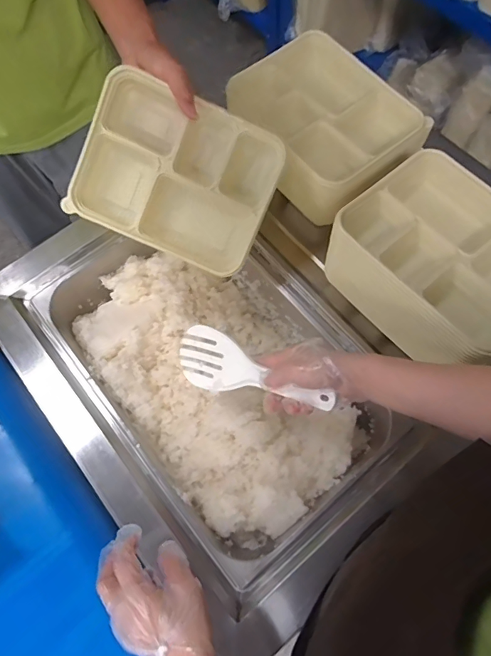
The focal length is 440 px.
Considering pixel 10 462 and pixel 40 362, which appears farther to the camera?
pixel 40 362

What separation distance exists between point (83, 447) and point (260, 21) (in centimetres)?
175.8

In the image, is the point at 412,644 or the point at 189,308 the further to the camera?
the point at 189,308

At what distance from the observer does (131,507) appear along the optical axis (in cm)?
55.3

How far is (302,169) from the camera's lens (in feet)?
2.020

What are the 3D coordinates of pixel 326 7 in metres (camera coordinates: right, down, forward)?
(0.260, -1.030, 1.434)

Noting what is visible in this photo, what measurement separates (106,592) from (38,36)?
0.725 m

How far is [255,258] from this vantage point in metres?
0.701

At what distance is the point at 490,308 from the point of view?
0.525 meters

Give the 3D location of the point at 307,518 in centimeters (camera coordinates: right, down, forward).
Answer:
(8.1, 24.8, 56.8)

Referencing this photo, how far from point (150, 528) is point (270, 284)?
0.384 m

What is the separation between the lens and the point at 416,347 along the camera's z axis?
0.558m

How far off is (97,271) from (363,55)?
1.340 metres

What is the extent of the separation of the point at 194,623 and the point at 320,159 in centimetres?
58.2

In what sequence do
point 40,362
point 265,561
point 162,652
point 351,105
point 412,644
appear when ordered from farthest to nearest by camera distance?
point 351,105 → point 40,362 → point 265,561 → point 162,652 → point 412,644

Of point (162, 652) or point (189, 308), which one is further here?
point (189, 308)

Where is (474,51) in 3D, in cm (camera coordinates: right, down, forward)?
(61.2, -73.6, 118.7)

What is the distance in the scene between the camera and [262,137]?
1.875ft

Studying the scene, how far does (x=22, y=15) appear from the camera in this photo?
1.991ft

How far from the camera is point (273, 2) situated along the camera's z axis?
5.227ft

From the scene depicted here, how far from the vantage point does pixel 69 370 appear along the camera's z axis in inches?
24.90

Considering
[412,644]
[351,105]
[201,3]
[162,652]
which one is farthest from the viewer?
[201,3]

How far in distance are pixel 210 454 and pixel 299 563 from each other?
0.183 meters
